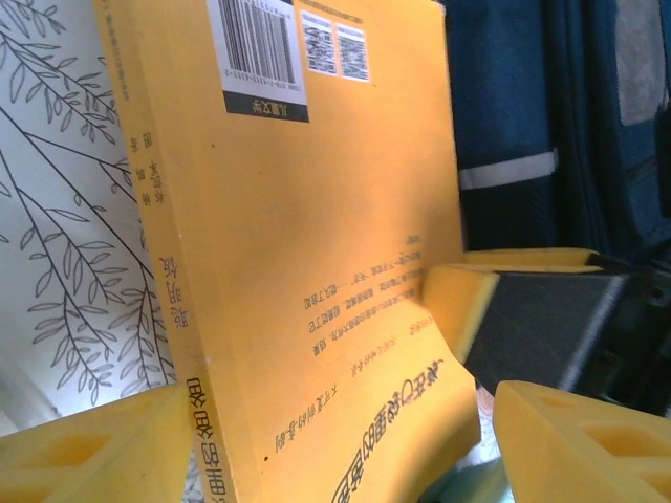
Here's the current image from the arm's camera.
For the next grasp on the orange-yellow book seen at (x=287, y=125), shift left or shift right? left
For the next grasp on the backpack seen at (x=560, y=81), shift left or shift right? right
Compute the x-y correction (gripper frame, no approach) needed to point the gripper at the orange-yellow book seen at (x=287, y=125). Left 1.7 cm and up 5.3 cm.
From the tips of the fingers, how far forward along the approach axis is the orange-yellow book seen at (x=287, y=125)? Approx. 5.2 cm.
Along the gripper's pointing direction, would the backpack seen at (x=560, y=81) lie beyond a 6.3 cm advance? yes
